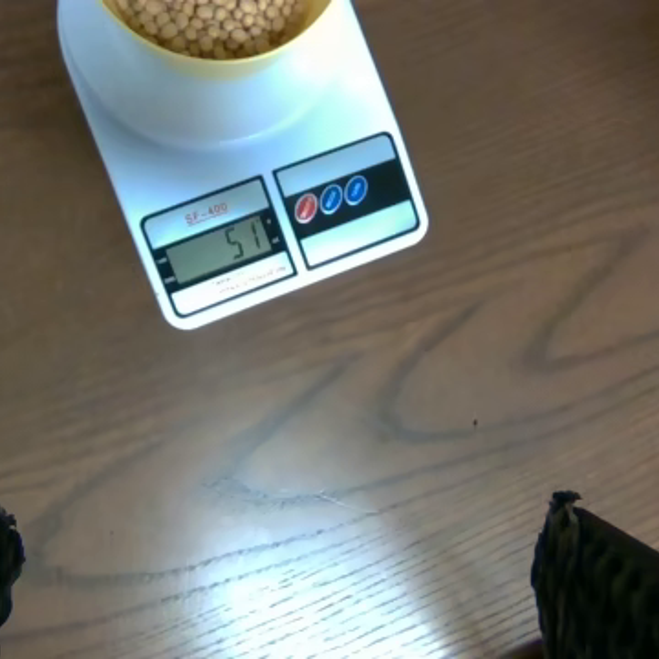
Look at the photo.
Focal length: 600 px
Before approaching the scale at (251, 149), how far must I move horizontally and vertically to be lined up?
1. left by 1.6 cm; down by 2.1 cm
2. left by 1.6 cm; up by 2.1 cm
2.
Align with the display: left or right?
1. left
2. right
1.
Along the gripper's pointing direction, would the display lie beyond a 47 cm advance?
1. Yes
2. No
2.
